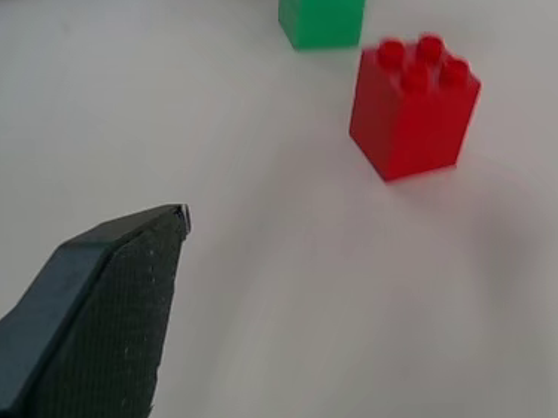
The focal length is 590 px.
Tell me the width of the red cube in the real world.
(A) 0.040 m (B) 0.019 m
A
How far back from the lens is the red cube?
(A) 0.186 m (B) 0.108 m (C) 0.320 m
A
